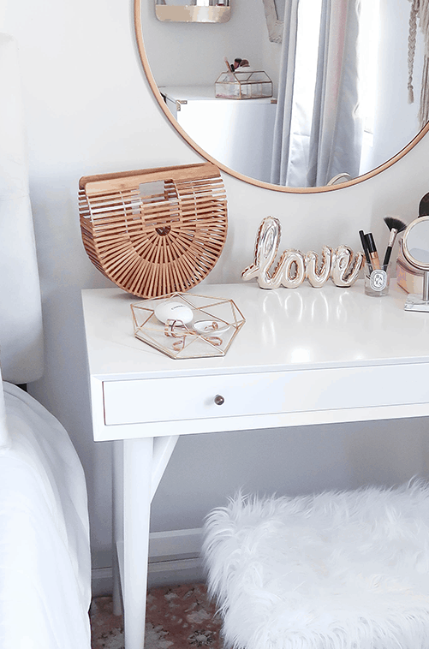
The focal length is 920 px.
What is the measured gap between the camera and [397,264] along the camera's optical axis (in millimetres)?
1986

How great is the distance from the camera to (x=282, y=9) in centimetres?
193

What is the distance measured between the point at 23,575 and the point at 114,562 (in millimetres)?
985

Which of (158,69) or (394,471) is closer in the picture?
(158,69)

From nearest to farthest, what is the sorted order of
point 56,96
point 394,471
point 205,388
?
point 205,388 → point 56,96 → point 394,471

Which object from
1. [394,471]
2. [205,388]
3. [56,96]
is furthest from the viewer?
[394,471]

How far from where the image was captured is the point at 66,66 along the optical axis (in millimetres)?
1914

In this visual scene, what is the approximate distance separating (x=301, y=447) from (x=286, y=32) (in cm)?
96

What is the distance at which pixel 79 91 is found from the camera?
1.93 meters

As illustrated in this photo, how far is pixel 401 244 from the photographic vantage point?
2030 mm

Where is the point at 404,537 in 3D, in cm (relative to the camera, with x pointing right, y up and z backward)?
(34, -39, -162)

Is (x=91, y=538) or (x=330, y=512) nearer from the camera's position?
(x=330, y=512)

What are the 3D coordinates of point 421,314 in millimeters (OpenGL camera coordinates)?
(415, 20, -1815)

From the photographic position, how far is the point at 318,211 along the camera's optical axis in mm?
2084

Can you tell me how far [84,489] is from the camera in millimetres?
1834

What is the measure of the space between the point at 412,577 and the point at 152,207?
0.85 meters

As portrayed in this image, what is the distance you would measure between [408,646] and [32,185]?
1.18 m

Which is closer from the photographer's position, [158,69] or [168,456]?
[168,456]

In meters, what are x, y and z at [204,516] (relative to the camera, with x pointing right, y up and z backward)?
(-0.02, -0.47, -2.24)

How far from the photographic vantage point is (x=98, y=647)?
200 centimetres

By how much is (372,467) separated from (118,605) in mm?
706

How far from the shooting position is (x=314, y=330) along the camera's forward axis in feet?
5.64

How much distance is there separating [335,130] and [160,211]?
47 cm
